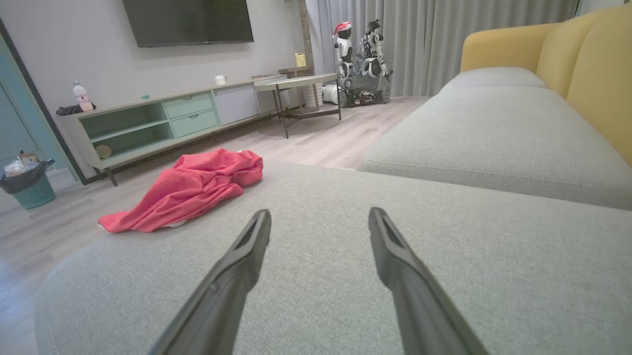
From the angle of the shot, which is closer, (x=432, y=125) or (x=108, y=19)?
(x=432, y=125)

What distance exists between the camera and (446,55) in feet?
9.884

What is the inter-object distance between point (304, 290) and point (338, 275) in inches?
1.37

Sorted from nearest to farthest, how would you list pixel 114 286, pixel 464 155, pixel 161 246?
1. pixel 114 286
2. pixel 161 246
3. pixel 464 155

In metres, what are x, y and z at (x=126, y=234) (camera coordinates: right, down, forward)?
(-0.302, 0.059, 0.380)

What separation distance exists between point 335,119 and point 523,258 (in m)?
2.622

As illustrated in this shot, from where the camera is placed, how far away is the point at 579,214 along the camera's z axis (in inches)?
10.75

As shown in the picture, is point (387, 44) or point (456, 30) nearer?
point (456, 30)

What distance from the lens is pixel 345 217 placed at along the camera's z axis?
317 mm

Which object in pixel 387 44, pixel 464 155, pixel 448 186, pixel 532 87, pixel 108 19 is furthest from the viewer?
pixel 387 44

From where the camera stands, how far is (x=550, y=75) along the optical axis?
1.340m

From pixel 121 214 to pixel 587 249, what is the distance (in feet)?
2.015

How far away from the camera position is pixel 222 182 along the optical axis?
414mm

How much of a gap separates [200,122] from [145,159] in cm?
60.3

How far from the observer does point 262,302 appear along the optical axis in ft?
0.736

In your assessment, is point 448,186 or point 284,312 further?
point 448,186

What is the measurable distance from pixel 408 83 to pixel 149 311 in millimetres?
3864

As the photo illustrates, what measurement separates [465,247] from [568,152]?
439 mm

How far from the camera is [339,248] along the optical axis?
0.874ft

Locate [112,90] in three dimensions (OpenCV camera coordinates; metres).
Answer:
(-1.542, -0.809, 1.790)

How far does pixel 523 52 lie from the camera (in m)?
1.947

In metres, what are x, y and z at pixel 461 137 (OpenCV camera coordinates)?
(0.350, -0.144, 0.583)

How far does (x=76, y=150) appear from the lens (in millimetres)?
1651
